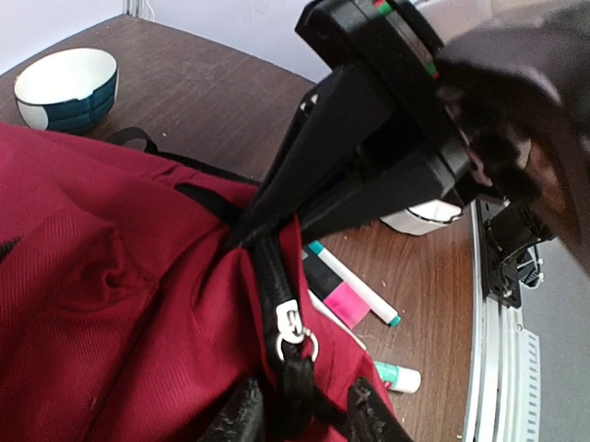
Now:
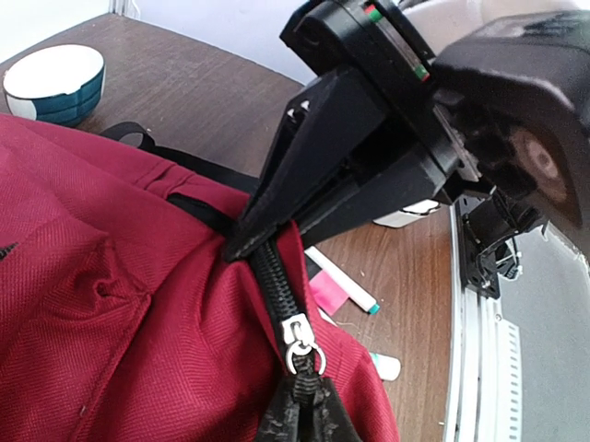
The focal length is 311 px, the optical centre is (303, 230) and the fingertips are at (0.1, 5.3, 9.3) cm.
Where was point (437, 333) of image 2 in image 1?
[458, 345]
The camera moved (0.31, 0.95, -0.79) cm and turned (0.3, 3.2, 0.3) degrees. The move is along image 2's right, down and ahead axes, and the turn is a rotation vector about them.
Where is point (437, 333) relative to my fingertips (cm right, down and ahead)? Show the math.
Match in image 1: (458, 345)
Lens distortion: too large to triangulate
Depth by eye ≈ 28.6 cm
Right of the camera ≈ 13.7 cm
Down from the camera ≈ 10.5 cm
Offset = (right, down, depth) - fingertips = (13.7, 10.5, 28.6) - (0.1, 5.3, 9.3) = (13.6, 5.2, 19.3) cm
Between the fingers? no
